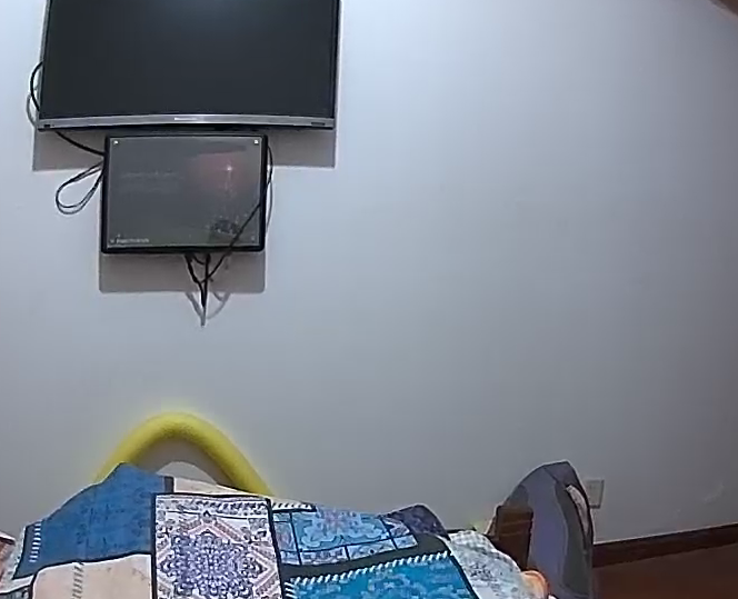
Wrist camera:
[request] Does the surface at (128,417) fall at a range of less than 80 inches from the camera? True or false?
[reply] true
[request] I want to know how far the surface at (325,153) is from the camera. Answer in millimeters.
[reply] about 1713 millimeters
